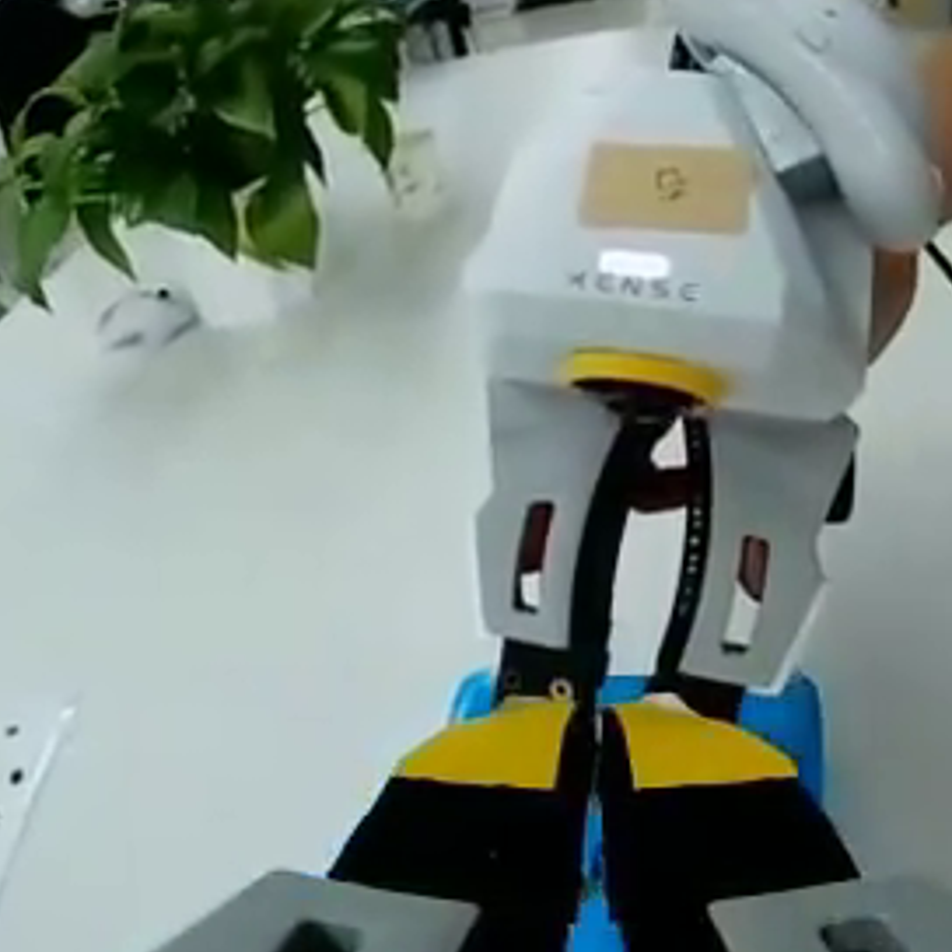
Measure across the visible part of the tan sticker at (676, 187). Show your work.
Real size ≈ 2.5 cm
Opposite edges: (586, 183), (751, 192)
Size in the image = √((751 - 586)² + (192 - 183)²) = 165 px
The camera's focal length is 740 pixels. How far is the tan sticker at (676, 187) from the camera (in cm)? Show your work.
Depth = focal length × real size / size in the image = 740 × 2.5 / 165 = 11.2 cm
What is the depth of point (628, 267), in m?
0.106
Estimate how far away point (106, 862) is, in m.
0.219
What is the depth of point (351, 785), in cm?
25.6
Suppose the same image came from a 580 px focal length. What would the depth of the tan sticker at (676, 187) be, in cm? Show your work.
Depth = focal length × real size / size in the image = 580 × 2.5 / 165 = 8.8 cm
